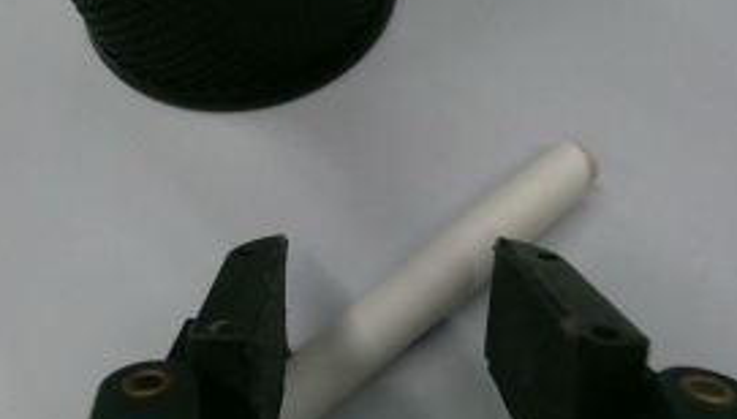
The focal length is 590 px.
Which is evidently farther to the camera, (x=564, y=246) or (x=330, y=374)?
(x=564, y=246)

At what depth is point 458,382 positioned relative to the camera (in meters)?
0.114

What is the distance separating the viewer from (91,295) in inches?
4.73

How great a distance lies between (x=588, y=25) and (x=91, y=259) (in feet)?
0.429

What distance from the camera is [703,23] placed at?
153 mm

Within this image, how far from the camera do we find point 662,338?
118mm

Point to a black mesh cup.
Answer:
(232, 6)

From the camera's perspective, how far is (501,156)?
0.445ft

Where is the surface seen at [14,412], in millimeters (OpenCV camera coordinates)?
(-69, 40, 109)

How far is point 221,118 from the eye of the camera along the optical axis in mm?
140

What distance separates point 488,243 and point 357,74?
0.182 ft

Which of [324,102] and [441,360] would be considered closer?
[441,360]

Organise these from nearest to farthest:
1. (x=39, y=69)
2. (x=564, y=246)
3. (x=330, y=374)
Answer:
(x=330, y=374) < (x=564, y=246) < (x=39, y=69)

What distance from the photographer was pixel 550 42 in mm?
150

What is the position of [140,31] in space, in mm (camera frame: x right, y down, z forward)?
(-50, -39, 129)

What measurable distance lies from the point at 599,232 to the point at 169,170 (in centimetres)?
9.5

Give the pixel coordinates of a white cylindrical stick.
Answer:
(490, 227)

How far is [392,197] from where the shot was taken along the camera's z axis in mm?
131

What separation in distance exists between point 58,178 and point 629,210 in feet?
0.419
